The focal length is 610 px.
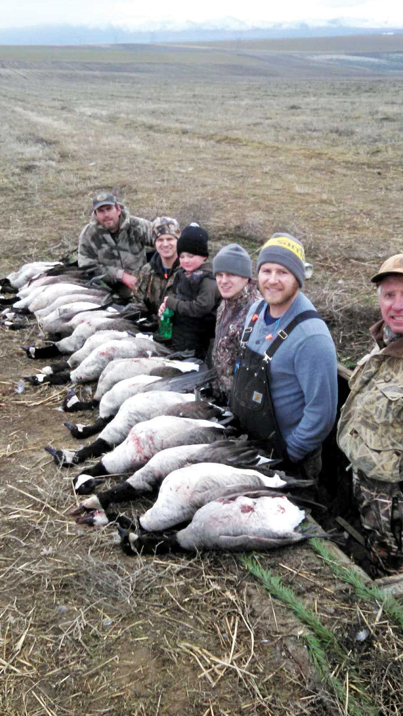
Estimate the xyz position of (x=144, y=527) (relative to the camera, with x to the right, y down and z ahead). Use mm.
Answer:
(-352, 1056, 3797)

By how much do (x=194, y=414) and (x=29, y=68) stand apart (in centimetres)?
7567

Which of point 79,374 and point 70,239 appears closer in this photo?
point 79,374

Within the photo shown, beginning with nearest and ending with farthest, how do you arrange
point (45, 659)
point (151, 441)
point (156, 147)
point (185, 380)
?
point (45, 659) < point (151, 441) < point (185, 380) < point (156, 147)

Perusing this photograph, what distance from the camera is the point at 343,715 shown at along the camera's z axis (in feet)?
8.60

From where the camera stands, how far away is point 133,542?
3614 millimetres

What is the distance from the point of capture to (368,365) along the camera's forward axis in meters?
3.66

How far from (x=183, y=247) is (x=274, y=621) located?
10.6 feet

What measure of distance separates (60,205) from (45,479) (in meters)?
8.80

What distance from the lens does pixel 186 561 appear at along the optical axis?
353 centimetres

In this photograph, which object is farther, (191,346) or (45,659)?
(191,346)

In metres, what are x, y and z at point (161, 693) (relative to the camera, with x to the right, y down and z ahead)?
(-0.18, 1.55, 2.84)

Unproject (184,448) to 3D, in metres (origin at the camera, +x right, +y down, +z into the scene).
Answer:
(-0.12, 0.61, 4.10)

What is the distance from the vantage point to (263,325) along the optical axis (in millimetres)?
4159

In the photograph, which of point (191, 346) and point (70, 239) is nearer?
point (191, 346)

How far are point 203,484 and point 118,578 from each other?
29.0 inches

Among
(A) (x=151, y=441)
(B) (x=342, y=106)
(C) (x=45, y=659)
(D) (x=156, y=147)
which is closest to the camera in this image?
(C) (x=45, y=659)

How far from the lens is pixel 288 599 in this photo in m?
3.14

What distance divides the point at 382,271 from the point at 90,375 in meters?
3.32

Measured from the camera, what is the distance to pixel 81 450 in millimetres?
4638

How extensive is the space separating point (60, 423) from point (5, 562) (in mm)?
1732

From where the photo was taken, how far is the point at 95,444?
4696 mm

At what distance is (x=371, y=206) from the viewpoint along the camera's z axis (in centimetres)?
1149
